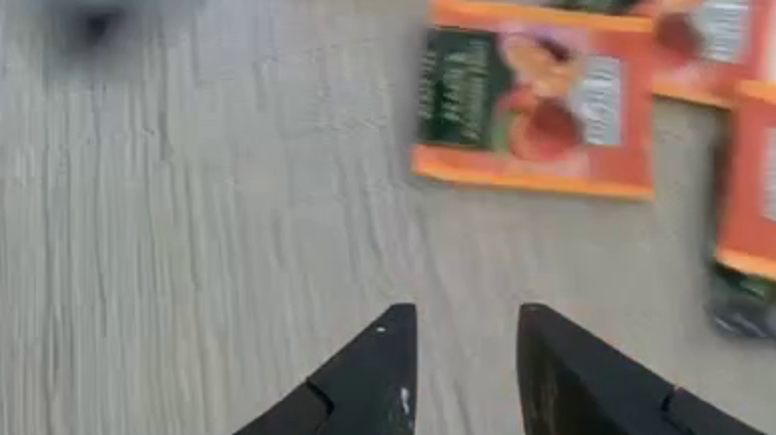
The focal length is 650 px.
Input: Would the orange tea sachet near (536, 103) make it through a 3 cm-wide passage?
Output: No
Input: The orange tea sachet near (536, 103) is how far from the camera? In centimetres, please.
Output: The camera is 20.4 cm from the orange tea sachet near (536, 103).
